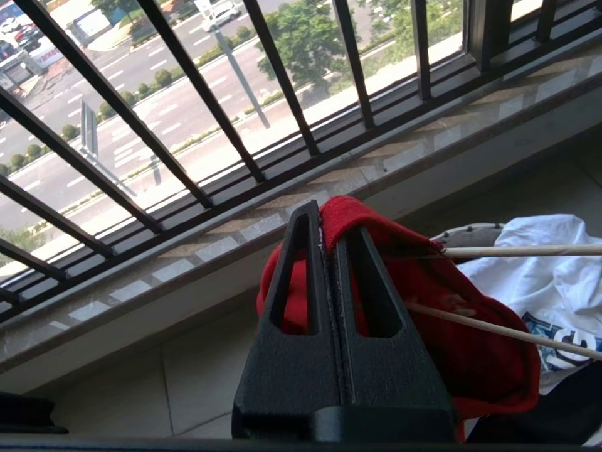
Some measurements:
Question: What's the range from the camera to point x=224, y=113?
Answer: Roughly 0.749 m.

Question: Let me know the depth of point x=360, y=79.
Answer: Roughly 0.777 m.

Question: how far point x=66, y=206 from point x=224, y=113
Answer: Roughly 0.394 m.

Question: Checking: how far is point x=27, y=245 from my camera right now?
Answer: Roughly 0.873 m.

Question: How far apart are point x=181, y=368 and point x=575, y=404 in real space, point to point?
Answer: Roughly 0.907 m.

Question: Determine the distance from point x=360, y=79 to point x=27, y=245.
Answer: Roughly 0.791 m.

